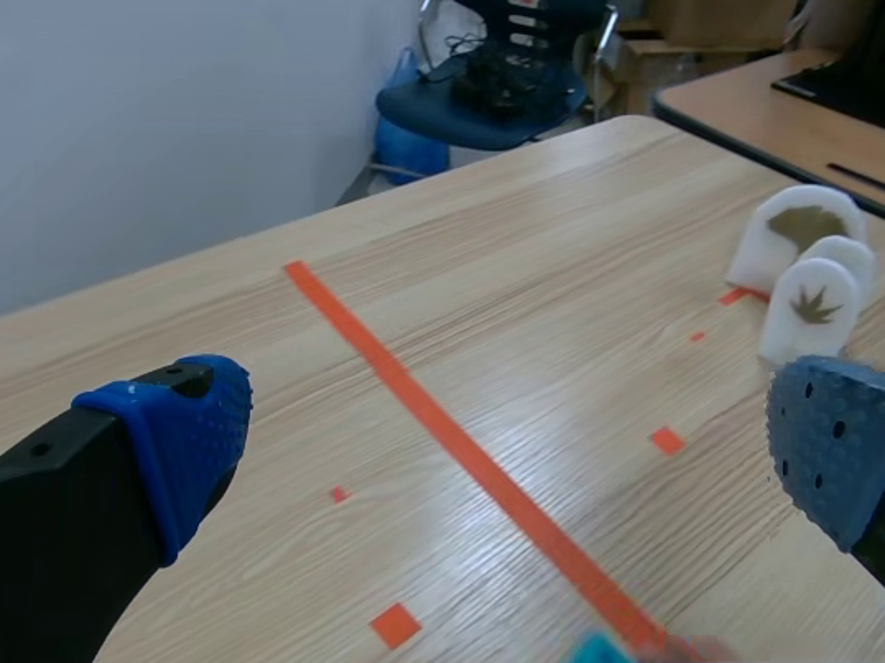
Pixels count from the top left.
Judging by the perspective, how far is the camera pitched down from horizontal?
41°

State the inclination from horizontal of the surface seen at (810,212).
88°

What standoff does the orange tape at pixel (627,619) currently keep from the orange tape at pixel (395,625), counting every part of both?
82 mm

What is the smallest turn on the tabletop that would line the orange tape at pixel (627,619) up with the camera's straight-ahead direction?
37°

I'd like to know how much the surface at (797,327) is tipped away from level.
86°

